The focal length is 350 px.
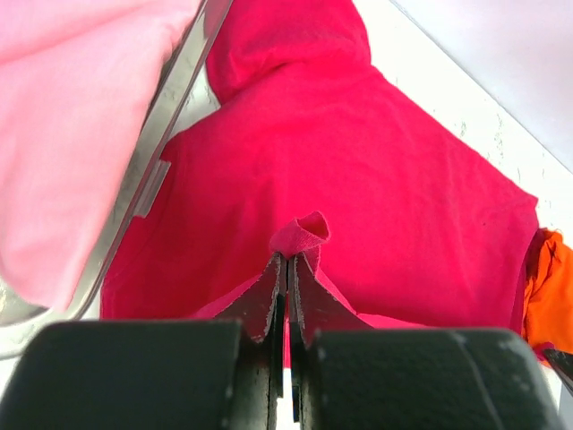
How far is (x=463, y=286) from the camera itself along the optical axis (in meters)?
0.501

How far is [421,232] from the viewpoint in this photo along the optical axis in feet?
1.497

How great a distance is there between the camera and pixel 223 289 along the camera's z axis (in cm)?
29.6

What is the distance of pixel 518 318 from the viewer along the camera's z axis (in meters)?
0.534

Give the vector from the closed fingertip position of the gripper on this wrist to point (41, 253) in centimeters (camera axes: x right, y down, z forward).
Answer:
(-12.3, 0.0, 2.4)

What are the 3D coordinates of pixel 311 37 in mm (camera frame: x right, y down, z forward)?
(19, -177, 344)

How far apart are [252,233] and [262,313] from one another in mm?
240

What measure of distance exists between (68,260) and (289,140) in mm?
229

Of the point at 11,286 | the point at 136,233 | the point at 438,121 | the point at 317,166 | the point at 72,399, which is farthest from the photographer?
the point at 438,121

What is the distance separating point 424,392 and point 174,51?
0.751 ft

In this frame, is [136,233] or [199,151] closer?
[136,233]

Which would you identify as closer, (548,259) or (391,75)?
(391,75)

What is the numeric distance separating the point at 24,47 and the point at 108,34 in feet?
0.134

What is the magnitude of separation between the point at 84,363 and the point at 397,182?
434 mm

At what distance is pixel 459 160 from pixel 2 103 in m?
0.509

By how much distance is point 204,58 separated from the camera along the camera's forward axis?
12.13 inches

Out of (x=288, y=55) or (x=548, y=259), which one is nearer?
(x=288, y=55)

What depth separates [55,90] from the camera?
0.580 feet

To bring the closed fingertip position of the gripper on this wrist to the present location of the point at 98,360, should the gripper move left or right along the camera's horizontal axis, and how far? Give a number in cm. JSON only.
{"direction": "left", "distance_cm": 1.6}

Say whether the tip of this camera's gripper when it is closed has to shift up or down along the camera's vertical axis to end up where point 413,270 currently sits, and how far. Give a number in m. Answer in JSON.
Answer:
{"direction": "down", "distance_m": 0.051}

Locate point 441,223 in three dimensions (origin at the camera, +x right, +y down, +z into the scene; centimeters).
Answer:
(20.6, 1.0, 47.9)

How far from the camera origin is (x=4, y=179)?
179mm

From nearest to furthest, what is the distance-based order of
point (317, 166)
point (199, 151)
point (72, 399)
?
point (72, 399) → point (199, 151) → point (317, 166)

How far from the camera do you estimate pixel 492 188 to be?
548mm

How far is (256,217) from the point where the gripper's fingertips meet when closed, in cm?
17.8

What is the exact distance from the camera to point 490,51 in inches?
18.76

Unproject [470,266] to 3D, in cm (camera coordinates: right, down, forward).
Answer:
(26.6, 7.4, 51.7)
